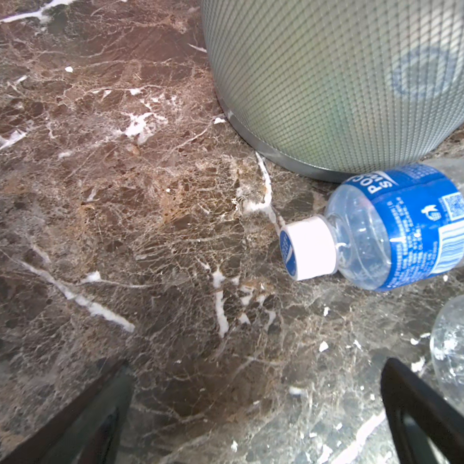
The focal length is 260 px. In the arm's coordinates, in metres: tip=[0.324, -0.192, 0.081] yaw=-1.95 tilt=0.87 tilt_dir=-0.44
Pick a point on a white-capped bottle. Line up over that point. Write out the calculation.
White-capped bottle: at (410, 221)
Spot straight below the gripper: (243, 362)
Gap right in the picture ≈ 0.076 m
Gap up in the picture ≈ 0.060 m
Picture right, in the arm's axes = (cos(yaw), sin(yaw)) = (cos(-1.95), sin(-1.95)) = (-0.370, -0.929)
Picture up, in the arm's axes = (-sin(yaw), cos(yaw)) = (0.929, -0.370)
Move = gap right × picture right + gap up × picture up = 0.076 × (-0.370, -0.929) + 0.060 × (0.929, -0.370) = (0.028, -0.093) m
Goal = tip + move = (0.324, -0.192) + (0.028, -0.093) = (0.352, -0.285) m
Distance to move = √(0.028² + (-0.093)²) = 0.097 m
Lined up before the move (within 0.02 m)? 0.097 ≥ 0.02, so no
